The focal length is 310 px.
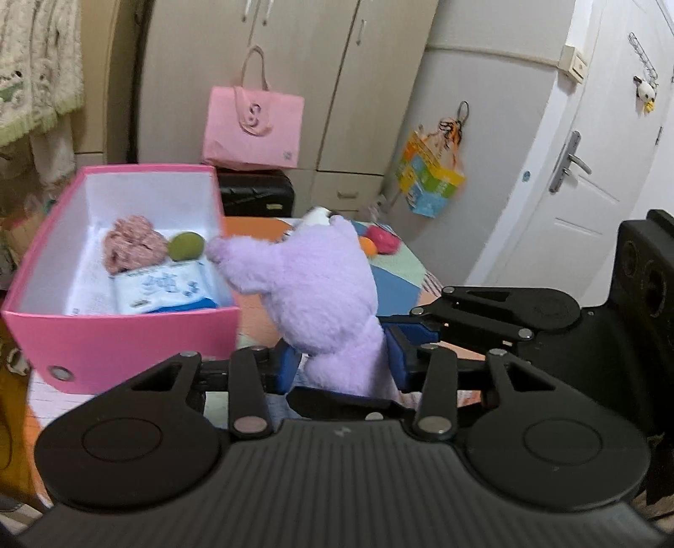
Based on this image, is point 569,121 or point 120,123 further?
point 120,123

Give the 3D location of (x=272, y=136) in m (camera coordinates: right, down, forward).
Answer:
(-0.218, -0.397, 0.941)

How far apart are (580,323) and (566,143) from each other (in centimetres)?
90.6

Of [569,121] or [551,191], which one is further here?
[551,191]

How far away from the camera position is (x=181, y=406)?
0.060m

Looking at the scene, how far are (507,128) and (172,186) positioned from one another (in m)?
0.882

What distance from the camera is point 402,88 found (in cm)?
114.6

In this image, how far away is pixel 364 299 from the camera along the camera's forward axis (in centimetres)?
14.7

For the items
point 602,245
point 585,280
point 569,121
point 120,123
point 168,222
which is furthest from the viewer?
point 585,280

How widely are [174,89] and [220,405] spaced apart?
38.75 inches

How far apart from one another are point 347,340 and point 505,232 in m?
0.907

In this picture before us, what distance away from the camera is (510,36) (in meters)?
0.698

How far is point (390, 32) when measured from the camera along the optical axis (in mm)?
964

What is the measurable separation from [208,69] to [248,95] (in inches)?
6.85

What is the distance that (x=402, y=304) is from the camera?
44.3 cm

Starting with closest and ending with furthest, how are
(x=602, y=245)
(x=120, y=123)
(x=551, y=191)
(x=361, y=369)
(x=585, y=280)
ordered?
(x=361, y=369)
(x=551, y=191)
(x=120, y=123)
(x=602, y=245)
(x=585, y=280)

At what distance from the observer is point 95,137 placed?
0.843 metres

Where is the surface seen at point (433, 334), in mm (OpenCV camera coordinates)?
(50, 40, 162)

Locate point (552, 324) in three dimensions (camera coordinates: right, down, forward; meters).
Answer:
(0.110, 0.033, 0.134)

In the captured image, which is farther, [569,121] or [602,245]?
[602,245]

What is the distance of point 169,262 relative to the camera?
1.238 ft

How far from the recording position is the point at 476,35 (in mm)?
834

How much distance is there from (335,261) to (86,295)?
0.335m
